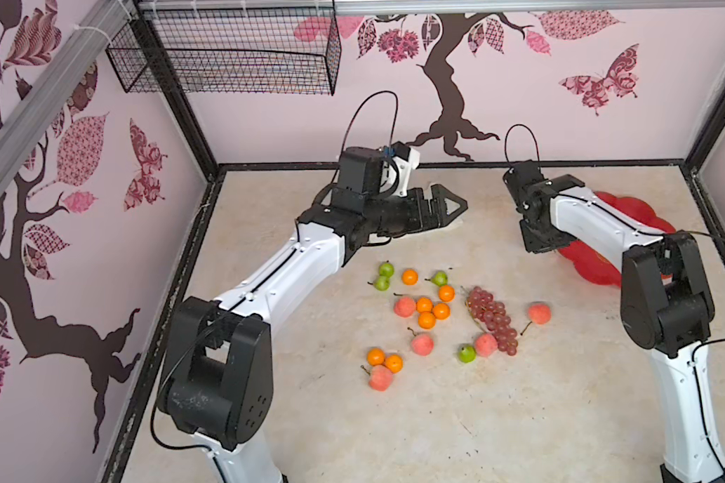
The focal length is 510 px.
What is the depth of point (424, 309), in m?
0.971
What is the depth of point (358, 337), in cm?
95.7
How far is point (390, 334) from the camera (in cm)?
96.2
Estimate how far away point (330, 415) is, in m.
0.873
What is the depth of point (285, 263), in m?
0.566
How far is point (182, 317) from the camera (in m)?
0.481
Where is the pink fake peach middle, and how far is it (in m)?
(422, 344), 0.906 m
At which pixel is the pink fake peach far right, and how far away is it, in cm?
(538, 313), 94.5 cm
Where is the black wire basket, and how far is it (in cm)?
(154, 57), 97.2 cm
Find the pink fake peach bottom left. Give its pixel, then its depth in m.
(380, 378), 0.867 m
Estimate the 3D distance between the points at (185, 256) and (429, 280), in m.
0.551
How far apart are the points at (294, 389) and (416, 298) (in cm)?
27.3
